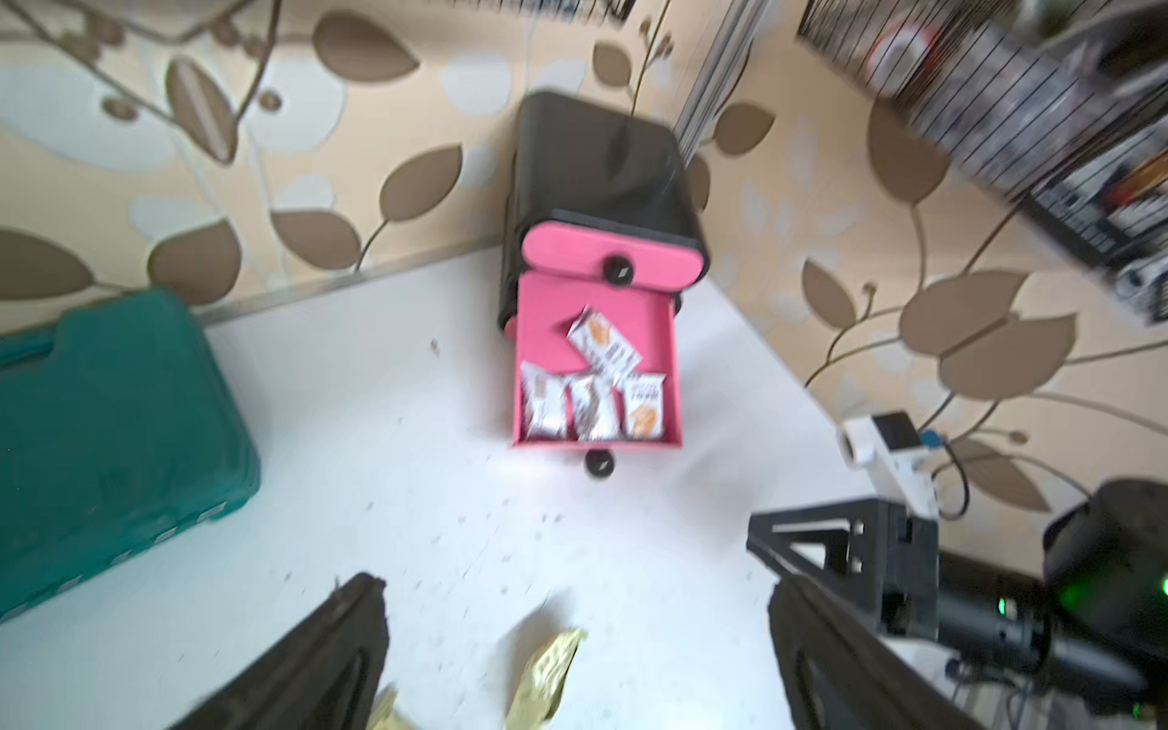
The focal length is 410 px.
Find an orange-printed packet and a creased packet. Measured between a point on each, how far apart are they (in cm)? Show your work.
Orange-printed packet: pixel (594, 336), depth: about 42.2 cm
Creased packet: pixel (545, 404), depth: about 38.8 cm
Offset across the image: about 7.9 cm
Depth offset = 42.2 - 38.8 = 3.4 cm
Distance = sqrt(offset across the image^2 + depth offset^2) = sqrt(7.9^2 + 3.4^2) = 8.6 cm
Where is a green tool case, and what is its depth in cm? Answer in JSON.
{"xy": [128, 452], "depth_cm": 28.3}
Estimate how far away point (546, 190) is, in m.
0.365
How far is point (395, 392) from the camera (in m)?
0.419
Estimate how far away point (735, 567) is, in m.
0.435
